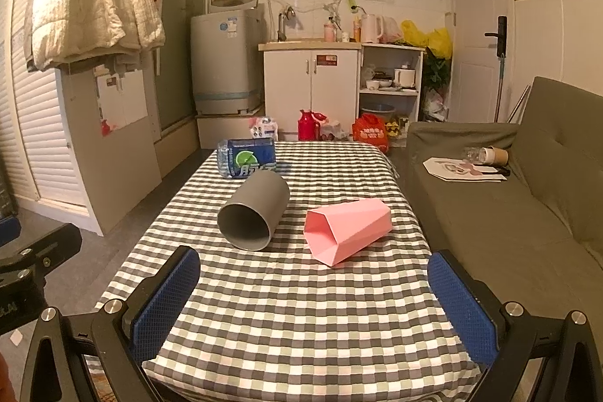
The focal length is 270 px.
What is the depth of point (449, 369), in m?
0.170
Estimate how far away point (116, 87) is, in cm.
109.2
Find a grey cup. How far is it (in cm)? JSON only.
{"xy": [248, 221], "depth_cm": 37.2}
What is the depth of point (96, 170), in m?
0.991
